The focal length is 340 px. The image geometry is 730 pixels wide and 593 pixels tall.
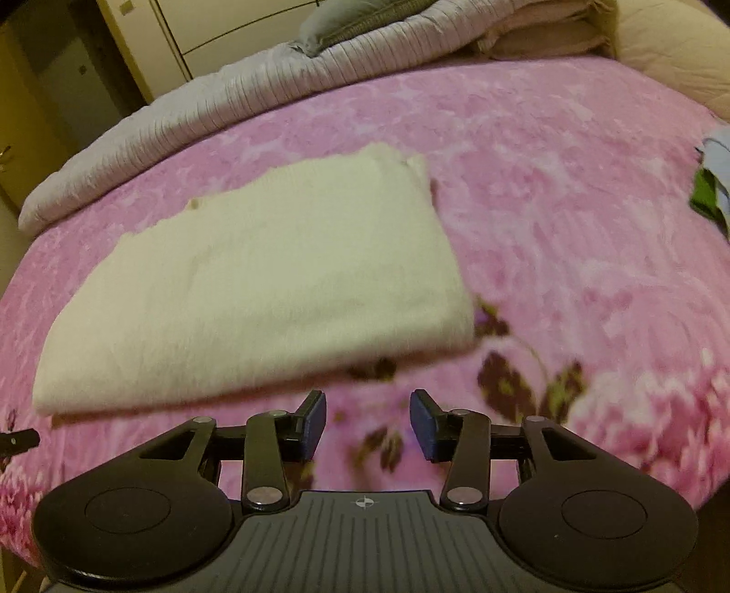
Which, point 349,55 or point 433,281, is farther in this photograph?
point 349,55

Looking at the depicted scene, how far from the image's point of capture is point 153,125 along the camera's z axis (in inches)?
24.21

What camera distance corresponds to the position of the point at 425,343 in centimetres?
20.6

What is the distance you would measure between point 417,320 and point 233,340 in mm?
131

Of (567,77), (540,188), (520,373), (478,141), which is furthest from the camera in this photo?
(567,77)

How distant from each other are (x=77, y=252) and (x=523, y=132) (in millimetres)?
865

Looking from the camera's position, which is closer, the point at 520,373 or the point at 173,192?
the point at 520,373

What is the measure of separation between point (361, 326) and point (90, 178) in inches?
37.01

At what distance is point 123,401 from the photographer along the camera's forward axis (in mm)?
235

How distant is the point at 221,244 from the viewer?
0.313 m

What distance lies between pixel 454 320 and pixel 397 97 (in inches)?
20.32

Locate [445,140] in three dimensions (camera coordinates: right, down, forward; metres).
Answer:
(0.105, -0.232, 0.398)

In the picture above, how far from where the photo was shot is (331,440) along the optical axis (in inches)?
7.70

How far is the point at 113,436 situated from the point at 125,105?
11.815ft

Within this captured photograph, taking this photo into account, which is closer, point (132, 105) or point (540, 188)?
point (540, 188)

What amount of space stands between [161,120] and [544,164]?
81.6 centimetres

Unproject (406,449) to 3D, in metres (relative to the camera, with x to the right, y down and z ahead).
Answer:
(0.023, 0.075, 0.181)

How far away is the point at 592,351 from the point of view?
0.597ft

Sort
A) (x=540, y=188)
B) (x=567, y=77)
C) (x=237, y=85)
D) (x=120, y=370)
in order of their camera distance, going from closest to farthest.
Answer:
(x=120, y=370), (x=540, y=188), (x=567, y=77), (x=237, y=85)

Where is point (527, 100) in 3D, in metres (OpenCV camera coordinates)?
(0.273, -0.365, 0.442)

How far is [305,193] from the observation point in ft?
1.083

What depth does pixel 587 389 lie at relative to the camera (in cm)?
16.9

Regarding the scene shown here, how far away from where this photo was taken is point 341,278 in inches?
9.39
